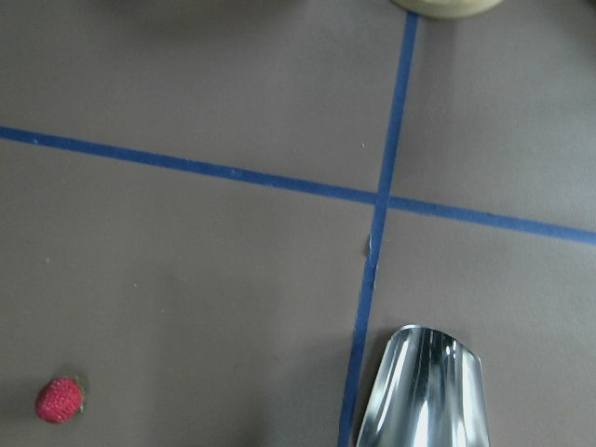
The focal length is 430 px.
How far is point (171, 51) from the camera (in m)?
0.355
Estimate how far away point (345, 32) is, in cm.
35.6
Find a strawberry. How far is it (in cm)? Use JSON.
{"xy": [60, 399], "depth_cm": 31.7}
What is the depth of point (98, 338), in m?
0.339
